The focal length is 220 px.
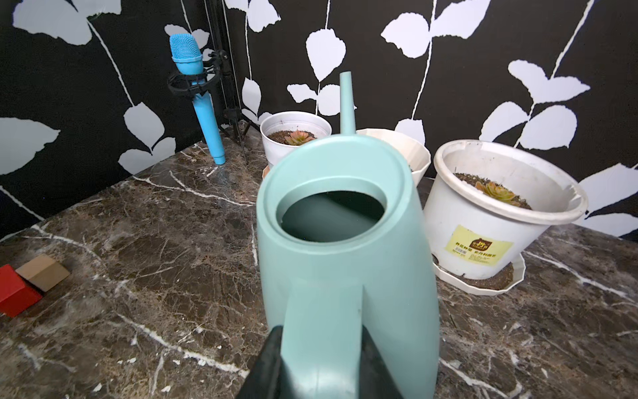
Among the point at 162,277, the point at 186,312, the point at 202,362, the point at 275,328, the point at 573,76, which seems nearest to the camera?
the point at 275,328

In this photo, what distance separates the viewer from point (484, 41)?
39.0 cm

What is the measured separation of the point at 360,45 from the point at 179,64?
0.358m

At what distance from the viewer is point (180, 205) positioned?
0.424 meters

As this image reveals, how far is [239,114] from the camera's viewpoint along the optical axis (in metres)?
0.543

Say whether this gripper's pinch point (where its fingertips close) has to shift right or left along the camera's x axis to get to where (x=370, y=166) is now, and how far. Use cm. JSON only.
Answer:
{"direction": "right", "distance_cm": 2.5}

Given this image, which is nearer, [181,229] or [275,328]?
[275,328]

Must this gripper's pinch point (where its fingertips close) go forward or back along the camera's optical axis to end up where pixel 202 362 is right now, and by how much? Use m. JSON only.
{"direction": "forward", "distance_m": 0.154}

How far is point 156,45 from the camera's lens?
1.619 ft

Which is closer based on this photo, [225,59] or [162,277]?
[162,277]

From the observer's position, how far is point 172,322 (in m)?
0.277

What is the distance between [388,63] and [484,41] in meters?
0.164

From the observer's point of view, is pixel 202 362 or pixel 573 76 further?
pixel 573 76

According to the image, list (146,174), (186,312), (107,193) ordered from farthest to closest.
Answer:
1. (146,174)
2. (107,193)
3. (186,312)

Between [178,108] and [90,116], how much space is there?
0.596ft

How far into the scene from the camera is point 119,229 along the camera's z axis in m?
0.376

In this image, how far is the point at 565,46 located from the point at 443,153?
26.5 cm

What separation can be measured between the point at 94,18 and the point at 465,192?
0.659 meters

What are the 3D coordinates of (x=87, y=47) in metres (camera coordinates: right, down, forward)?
(-0.413, -0.267, 0.405)

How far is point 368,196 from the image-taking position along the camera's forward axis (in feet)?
0.375

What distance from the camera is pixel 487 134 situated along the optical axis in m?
0.463

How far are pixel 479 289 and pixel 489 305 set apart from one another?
0.031 metres

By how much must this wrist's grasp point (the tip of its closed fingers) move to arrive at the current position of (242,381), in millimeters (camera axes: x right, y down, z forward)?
(-79, 125, 144)

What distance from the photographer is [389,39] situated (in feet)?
1.480

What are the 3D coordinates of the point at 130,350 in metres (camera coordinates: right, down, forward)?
(-0.211, 0.154, 0.254)

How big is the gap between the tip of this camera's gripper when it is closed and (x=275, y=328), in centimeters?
2.1

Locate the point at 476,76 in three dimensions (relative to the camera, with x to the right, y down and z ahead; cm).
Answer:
(30.3, -22.6, 42.2)
